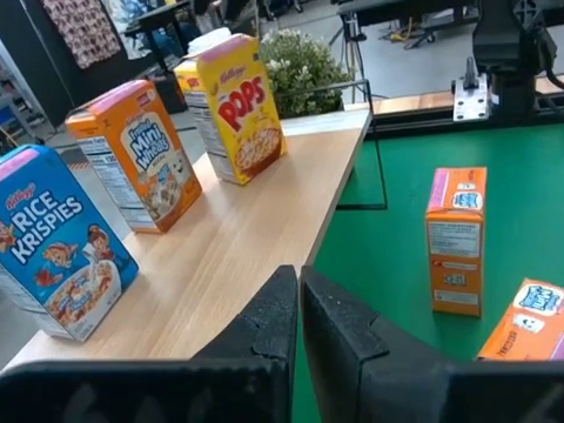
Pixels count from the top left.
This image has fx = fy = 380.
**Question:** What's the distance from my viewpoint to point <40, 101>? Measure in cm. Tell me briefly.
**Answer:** Approximately 436.1 centimeters.

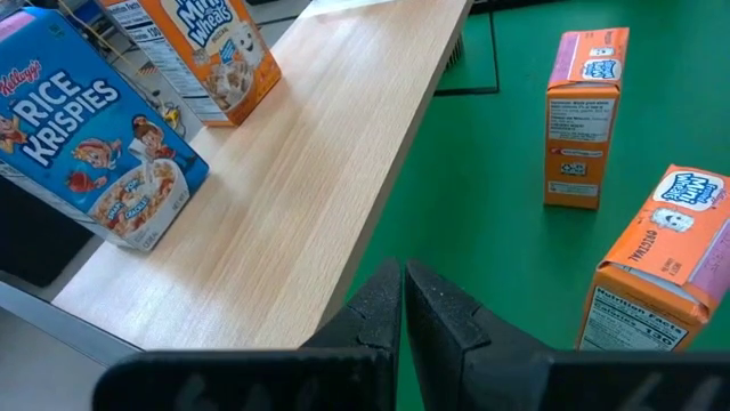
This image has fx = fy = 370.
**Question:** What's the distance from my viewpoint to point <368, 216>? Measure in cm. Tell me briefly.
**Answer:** Approximately 19.3 centimeters.

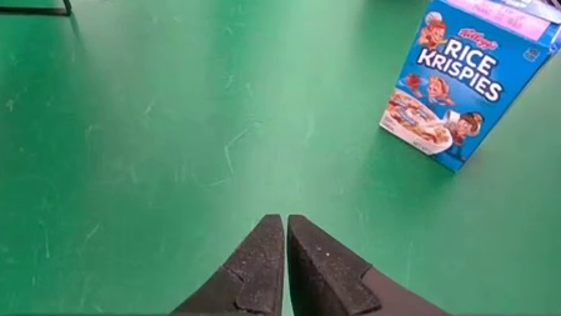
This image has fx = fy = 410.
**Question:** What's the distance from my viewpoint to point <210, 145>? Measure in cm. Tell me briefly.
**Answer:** Approximately 32.1 centimeters.

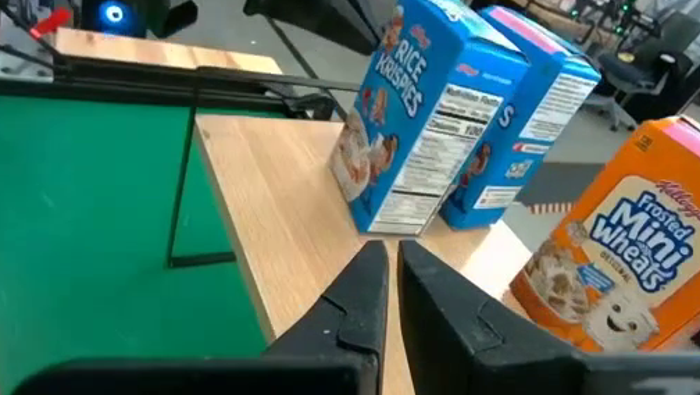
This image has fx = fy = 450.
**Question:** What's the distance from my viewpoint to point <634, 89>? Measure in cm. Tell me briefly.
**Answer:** Approximately 374.0 centimeters.

